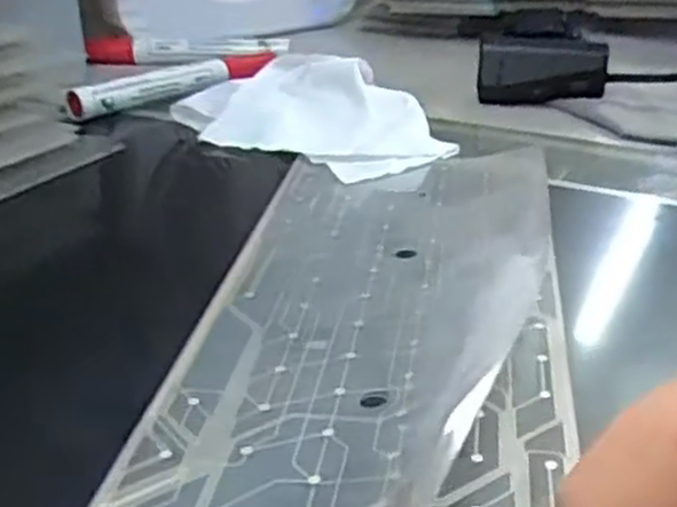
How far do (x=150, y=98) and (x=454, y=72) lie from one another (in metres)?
0.22

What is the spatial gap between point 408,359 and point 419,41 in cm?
41.8

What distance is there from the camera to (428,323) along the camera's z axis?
0.28m

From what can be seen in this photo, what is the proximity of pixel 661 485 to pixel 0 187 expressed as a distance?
315mm

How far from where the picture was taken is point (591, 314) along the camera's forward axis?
36.4 centimetres

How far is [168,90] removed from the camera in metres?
0.50

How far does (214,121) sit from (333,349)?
0.692ft

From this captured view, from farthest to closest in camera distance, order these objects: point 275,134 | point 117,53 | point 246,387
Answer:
point 117,53 → point 275,134 → point 246,387

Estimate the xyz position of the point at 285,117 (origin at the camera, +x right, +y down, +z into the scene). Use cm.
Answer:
(-2.5, -6.4, 43.0)

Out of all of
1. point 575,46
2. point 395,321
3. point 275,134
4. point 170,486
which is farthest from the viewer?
point 575,46

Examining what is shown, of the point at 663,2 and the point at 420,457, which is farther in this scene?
the point at 663,2

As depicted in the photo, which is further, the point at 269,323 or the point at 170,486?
the point at 269,323

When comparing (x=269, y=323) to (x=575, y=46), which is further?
(x=575, y=46)

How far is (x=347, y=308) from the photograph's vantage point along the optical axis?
0.29m

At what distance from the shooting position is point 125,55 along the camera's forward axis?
582 millimetres

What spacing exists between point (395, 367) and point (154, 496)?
0.248 feet

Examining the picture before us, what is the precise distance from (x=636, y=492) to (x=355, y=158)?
290 millimetres

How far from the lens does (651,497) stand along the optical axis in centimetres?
13.0

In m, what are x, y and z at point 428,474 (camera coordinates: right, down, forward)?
(0.021, 0.052, 0.214)

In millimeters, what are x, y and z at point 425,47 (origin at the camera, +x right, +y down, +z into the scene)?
(61, -144, 632)

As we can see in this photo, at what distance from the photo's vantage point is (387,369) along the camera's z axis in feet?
0.83

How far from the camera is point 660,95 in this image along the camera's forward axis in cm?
48.8

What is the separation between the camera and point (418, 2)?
62.1 centimetres
